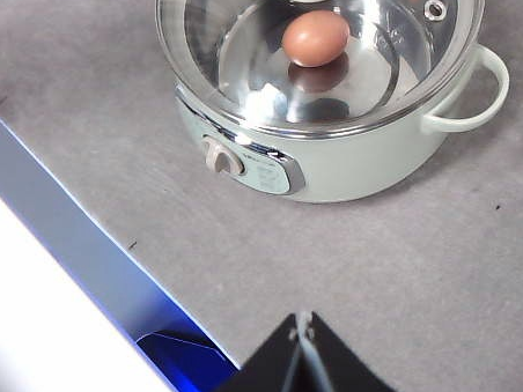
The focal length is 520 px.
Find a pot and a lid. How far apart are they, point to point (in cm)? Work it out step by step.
Pot: at (329, 163), depth ≈ 37.8 cm
Lid: at (387, 44), depth ≈ 46.8 cm
Offset in the image plane ≈ 13.0 cm
Depth offset = 46.8 - 37.8 = 9.0 cm
Distance = √(offset in the image plane² + depth offset²) = √(13.0² + 9.0²) = 15.8 cm
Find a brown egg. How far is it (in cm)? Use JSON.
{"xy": [316, 38], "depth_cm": 43.0}
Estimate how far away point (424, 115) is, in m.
0.363
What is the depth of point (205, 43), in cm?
44.3
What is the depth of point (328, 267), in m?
0.458
